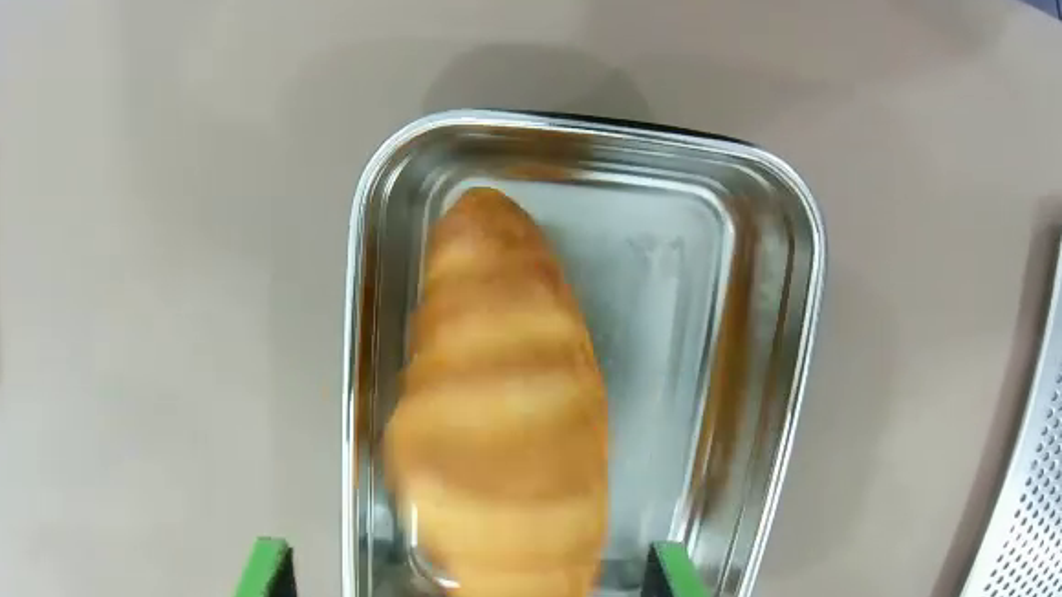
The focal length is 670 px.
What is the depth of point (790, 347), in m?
0.173
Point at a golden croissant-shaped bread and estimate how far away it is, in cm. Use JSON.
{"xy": [495, 444], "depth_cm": 15.6}
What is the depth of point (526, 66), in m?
0.203
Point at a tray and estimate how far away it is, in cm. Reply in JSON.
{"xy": [685, 233], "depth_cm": 20.9}
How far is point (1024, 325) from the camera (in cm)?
20.5
